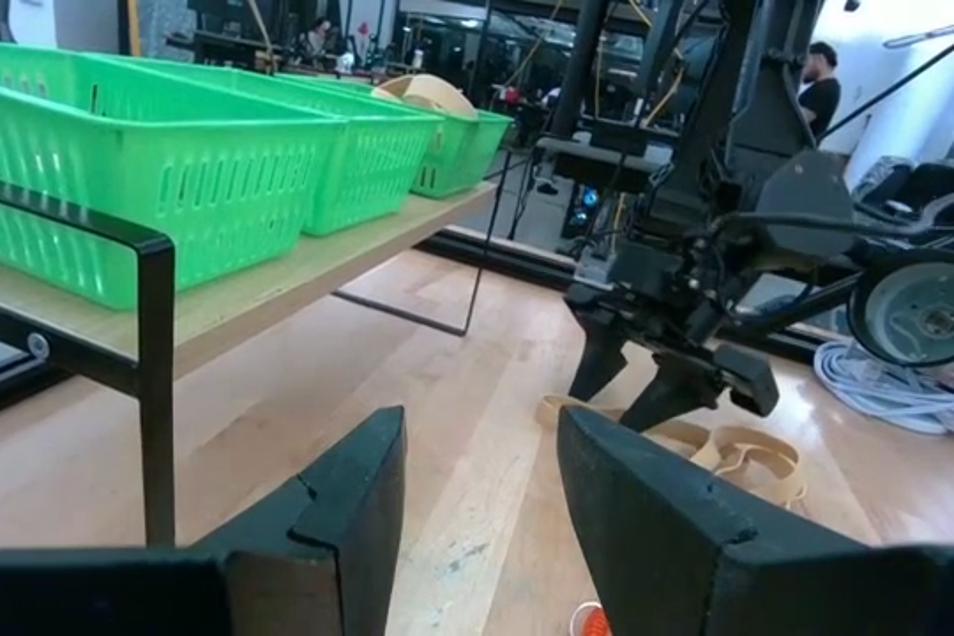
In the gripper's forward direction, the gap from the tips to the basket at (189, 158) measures 2.6 in.
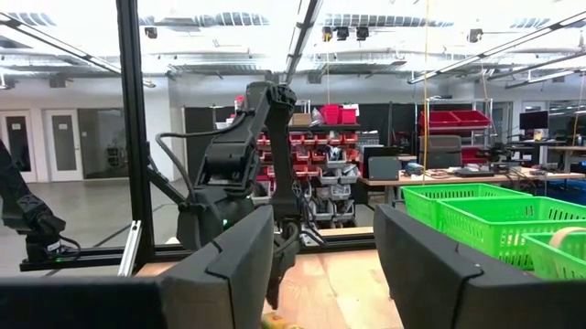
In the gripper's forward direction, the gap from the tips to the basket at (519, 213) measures 10.5 in.
